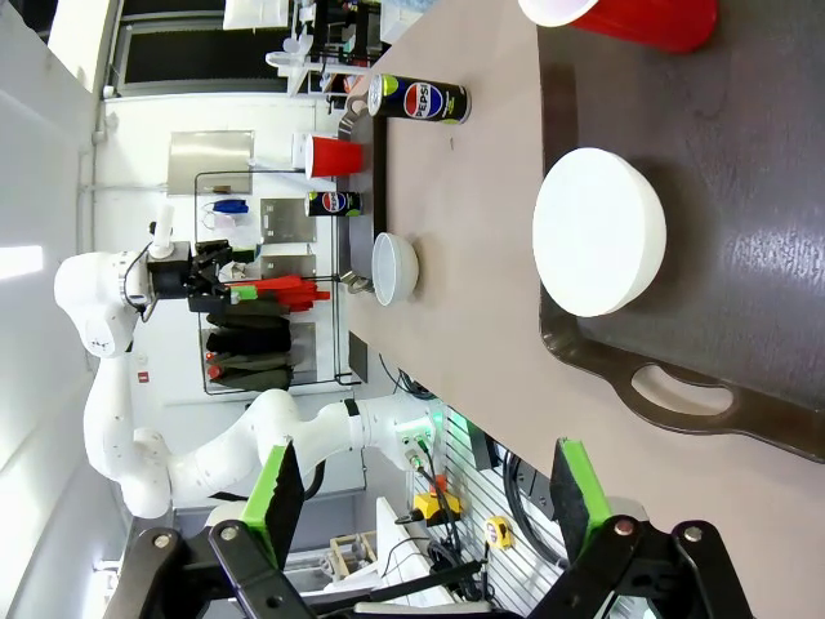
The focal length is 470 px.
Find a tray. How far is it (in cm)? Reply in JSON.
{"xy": [719, 123], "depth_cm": 23.0}
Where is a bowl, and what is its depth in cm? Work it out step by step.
Pixel: (393, 257)
Edge pixels: (395, 235), (395, 302)
Apparent size = 302 - 235 = 67 px
Physical size ≈ 9.9 cm
Distance = focal length × physical size / apparent size = 470 × 9.9 / 67 = 69.4 cm
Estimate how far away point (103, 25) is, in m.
2.87
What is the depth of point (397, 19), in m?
2.23
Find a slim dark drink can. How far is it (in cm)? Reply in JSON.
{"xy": [400, 97], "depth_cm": 48.5}
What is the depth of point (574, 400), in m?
0.40
